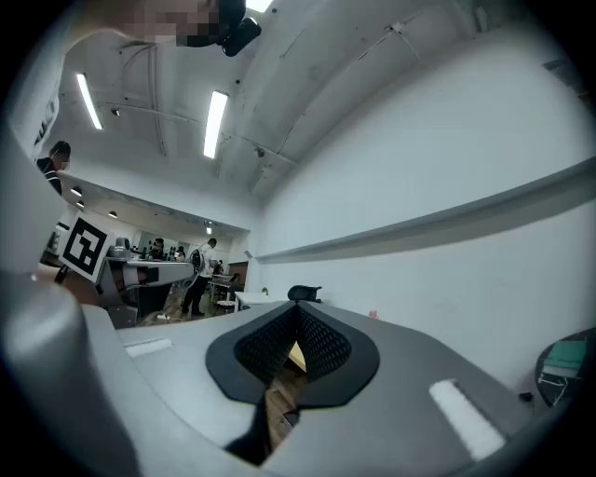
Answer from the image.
1. What depth would a depth sensor at the camera report for the spot at 225,137?
About 2.0 meters.
2. Let me know the depth of the spot at 244,178.
About 3.1 meters.
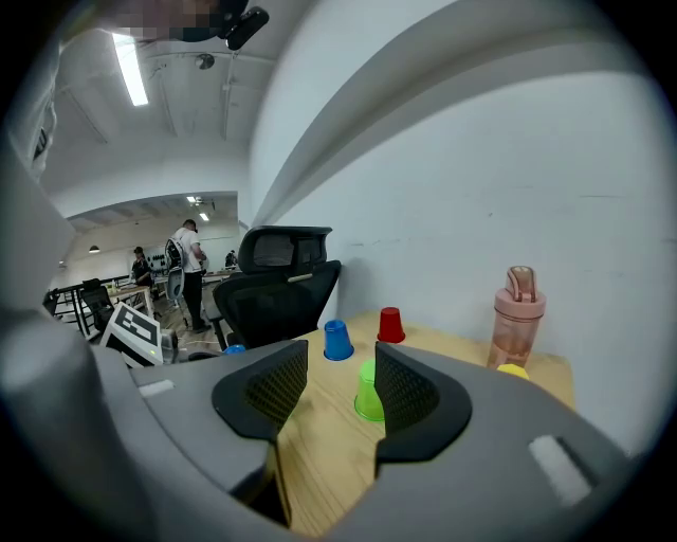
3. What depth would a depth sensor at the camera report for the spot at 439,163?
About 0.3 meters.
4. Let me know the depth of the spot at 351,291.
About 0.7 meters.
